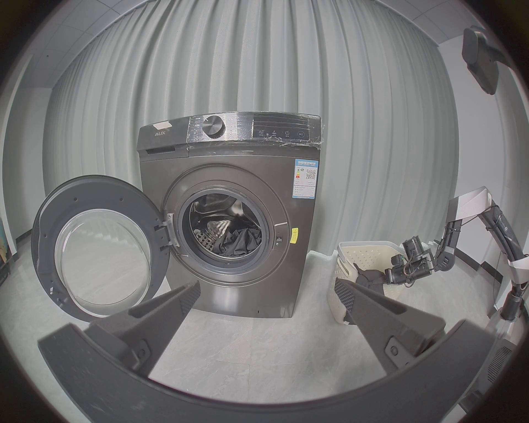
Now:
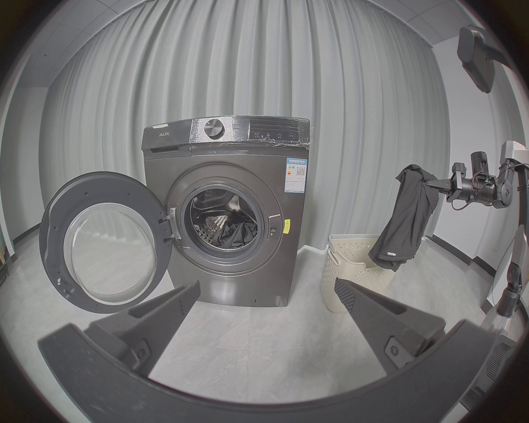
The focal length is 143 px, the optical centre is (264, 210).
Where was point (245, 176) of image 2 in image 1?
[248, 179]
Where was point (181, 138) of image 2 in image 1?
[178, 137]
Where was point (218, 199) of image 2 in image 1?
[220, 203]
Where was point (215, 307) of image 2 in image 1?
[216, 316]
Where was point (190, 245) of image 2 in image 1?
[189, 253]
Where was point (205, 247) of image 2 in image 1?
[205, 256]
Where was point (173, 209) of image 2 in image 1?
[170, 215]
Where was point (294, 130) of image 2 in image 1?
[303, 127]
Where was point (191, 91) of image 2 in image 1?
[193, 89]
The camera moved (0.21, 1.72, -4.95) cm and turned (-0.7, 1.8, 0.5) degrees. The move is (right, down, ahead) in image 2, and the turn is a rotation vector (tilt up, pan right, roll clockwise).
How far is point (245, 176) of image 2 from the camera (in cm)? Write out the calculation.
Same point in image 1: (248, 179)
Lens distortion: small
Without the rotation = (248, 179) rotated by (0.7, -1.8, -0.5) degrees = (243, 177)
Disparity in x = 243 - 245 = -2 px, too small to triangulate
Depth by eye ≈ 45.0 cm
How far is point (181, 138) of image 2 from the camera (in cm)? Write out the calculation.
Same point in image 1: (178, 137)
Lens distortion: too large to triangulate
Depth by eye ≈ 39.3 cm
